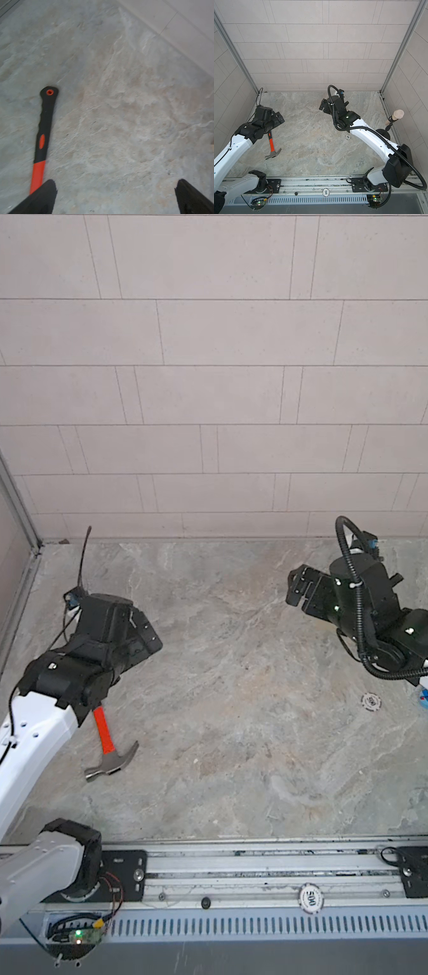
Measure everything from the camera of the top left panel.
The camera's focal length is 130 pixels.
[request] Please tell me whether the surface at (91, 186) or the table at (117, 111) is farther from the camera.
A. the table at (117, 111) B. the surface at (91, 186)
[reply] A. the table at (117, 111)
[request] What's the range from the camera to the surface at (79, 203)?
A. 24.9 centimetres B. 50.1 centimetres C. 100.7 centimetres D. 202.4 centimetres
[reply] A. 24.9 centimetres
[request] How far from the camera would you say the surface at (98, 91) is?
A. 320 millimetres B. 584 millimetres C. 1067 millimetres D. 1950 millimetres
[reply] A. 320 millimetres
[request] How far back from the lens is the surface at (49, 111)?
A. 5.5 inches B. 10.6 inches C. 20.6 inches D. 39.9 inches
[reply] B. 10.6 inches
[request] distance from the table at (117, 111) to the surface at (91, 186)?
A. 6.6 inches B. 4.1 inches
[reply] A. 6.6 inches
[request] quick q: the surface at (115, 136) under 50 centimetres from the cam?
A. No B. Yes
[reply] B. Yes
